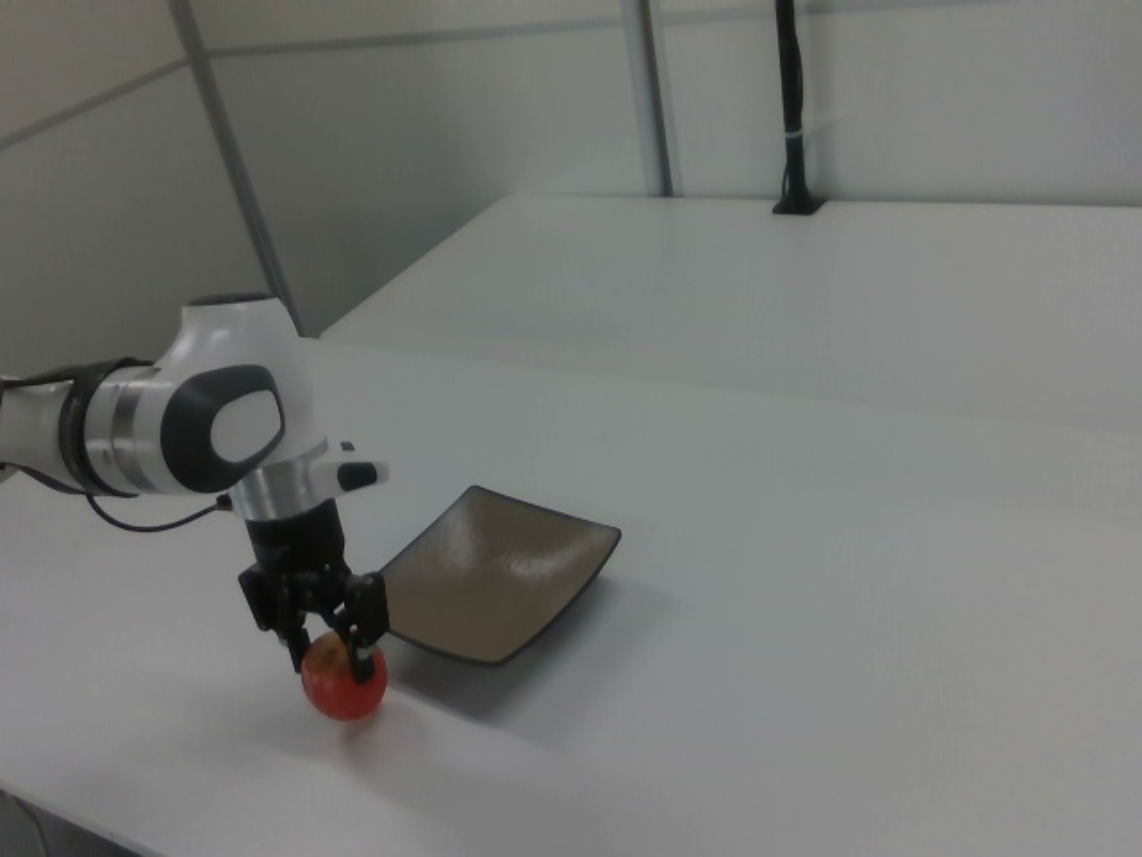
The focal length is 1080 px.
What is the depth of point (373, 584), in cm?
91.3
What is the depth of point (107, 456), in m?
0.77
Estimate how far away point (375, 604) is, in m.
0.92
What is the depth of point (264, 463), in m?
0.86
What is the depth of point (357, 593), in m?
0.90
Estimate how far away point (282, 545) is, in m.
0.89
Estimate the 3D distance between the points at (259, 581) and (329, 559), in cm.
9.7
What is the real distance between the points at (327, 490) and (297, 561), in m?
0.07
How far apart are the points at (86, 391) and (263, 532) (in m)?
0.18
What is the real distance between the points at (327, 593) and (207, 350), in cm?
24.4
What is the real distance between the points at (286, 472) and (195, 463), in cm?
10.9
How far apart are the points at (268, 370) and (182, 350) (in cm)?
6.6
